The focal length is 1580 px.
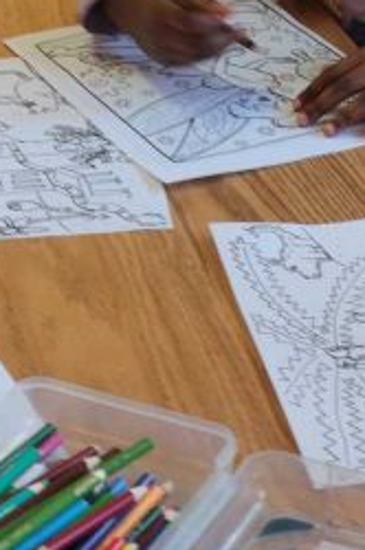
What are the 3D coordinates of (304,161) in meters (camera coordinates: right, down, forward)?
(0.09, -0.08, 1.13)

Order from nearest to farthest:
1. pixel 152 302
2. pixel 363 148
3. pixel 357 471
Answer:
pixel 357 471 → pixel 152 302 → pixel 363 148

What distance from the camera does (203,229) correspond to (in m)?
1.04

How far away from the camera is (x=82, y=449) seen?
0.82m

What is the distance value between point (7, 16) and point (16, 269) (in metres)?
0.41

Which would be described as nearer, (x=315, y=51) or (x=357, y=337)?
(x=357, y=337)

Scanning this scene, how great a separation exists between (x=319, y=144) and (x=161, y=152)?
0.12 m

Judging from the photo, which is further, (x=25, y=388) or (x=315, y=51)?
(x=315, y=51)

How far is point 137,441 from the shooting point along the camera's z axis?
0.83m

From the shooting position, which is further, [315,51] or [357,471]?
[315,51]

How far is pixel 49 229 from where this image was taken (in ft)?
3.41

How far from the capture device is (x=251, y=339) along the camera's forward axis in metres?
0.93

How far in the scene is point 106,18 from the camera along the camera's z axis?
1321 millimetres

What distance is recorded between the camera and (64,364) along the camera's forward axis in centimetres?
91

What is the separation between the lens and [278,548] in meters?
0.77

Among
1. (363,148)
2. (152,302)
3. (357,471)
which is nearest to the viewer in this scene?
(357,471)

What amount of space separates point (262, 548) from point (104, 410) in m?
0.12

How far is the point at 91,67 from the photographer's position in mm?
1270

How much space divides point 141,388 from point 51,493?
135mm

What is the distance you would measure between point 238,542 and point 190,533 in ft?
0.08

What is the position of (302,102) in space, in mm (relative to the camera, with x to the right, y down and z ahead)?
(91, -130, 1192)

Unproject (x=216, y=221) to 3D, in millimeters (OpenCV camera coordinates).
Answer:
(23, -36, 1055)

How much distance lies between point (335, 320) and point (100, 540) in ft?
0.86
